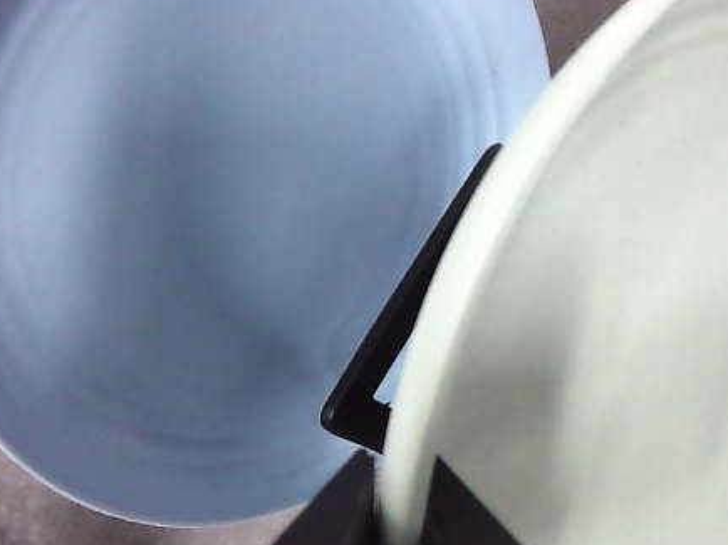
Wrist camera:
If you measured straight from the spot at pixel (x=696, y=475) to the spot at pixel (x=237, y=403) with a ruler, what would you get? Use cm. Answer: 14.3 centimeters.
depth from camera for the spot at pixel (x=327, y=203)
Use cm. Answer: 25.4 centimeters.
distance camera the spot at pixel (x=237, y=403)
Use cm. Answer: 25.0 centimeters.
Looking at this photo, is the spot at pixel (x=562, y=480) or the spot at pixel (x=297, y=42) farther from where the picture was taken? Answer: The spot at pixel (x=297, y=42).
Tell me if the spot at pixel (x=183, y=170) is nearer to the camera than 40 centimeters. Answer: Yes.
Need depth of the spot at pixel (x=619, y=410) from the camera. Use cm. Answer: 14.8 centimeters.
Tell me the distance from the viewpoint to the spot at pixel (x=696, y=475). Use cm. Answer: 16.5 centimeters.
